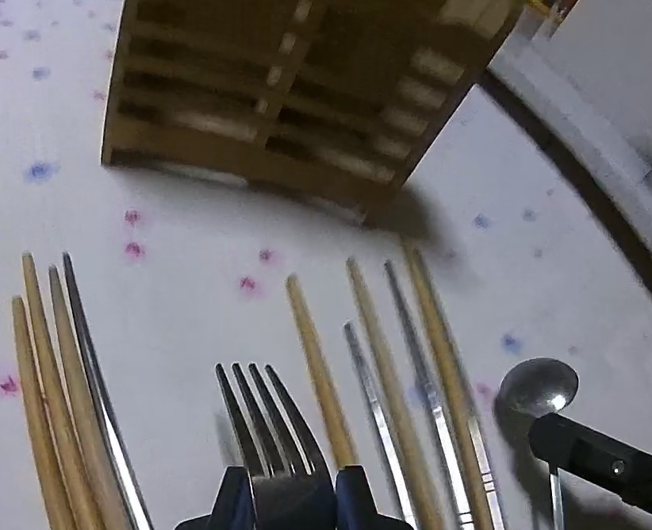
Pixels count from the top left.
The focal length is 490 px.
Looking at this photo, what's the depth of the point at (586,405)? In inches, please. 9.5 inches
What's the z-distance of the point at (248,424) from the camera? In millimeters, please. 145 millimeters
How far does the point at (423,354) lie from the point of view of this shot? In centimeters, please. 20.9 centimeters
